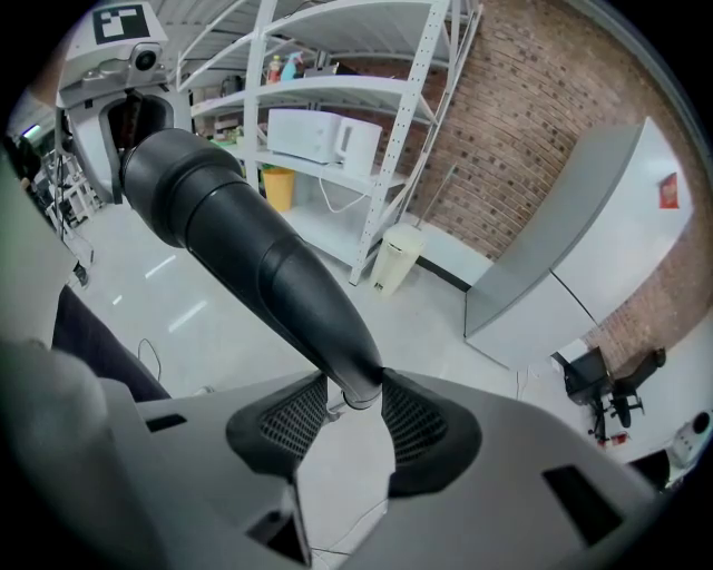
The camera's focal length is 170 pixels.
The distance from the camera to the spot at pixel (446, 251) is 123.2 cm.
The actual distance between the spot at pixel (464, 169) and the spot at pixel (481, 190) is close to 18.3 cm.
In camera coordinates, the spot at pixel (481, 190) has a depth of 86.8 cm.
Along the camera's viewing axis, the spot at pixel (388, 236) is 82.5 cm out.
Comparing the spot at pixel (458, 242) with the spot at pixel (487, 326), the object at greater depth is the spot at pixel (458, 242).
